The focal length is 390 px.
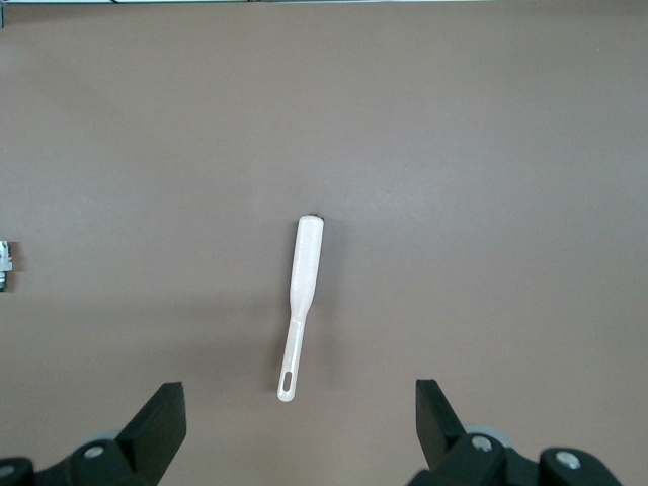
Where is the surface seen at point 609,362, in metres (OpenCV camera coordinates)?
(0.472, 0.198, 0.648)

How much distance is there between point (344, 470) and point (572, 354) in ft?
1.40

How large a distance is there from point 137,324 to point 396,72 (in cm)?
60.1

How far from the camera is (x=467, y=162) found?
2.114ft

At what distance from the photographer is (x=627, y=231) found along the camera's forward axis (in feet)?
2.11

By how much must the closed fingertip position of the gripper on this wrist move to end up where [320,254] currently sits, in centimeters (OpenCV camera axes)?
(0.1, -4.3, 48.6)

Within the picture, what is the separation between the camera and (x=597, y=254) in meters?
0.65

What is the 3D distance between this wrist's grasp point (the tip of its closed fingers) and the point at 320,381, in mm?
516

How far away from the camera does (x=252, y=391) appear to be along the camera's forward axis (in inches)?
25.71

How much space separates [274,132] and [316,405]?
459 mm

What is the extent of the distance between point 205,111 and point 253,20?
0.17 metres

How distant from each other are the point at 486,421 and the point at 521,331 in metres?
0.16

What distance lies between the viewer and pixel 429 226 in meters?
0.65

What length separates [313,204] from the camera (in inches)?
25.49

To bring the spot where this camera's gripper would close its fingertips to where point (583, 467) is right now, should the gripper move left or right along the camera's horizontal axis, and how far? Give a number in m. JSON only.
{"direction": "right", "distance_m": 0.076}

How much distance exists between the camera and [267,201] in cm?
64.8

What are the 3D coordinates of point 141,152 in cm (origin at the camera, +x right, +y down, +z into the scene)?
(-30.8, -15.3, 64.7)

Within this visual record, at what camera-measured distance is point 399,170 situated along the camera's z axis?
2.117ft

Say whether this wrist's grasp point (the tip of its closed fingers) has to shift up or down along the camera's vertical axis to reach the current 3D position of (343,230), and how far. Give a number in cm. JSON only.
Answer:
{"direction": "up", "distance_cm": 8.3}

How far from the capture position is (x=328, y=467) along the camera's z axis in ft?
2.15

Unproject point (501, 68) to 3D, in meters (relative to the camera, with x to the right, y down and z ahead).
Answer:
(0.289, -0.291, 0.640)

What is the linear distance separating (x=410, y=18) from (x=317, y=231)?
38.4 centimetres
